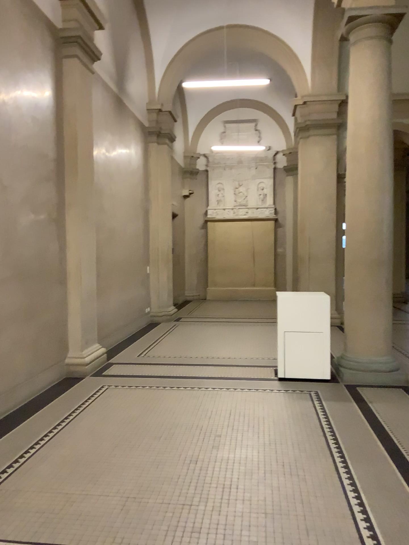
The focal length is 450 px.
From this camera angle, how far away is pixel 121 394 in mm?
4758

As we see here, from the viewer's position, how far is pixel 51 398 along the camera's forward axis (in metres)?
4.64

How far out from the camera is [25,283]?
4641 millimetres

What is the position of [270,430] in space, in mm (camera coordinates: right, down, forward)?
(546, 1334, 3783)

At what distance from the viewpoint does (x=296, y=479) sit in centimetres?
297

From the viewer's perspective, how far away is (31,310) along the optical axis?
475cm

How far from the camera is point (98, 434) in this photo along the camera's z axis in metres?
3.71

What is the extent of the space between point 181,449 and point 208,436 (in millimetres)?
316

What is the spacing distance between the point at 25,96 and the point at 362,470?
4.53 m

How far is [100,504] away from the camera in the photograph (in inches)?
106

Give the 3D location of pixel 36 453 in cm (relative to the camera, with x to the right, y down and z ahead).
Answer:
(-126, 137, 338)

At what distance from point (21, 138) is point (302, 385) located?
3.95 metres

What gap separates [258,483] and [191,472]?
455 millimetres

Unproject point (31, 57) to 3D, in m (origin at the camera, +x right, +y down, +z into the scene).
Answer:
(-1.80, -2.22, 4.69)

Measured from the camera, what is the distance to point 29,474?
3.06 meters

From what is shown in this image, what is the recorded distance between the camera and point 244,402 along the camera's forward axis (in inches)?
177
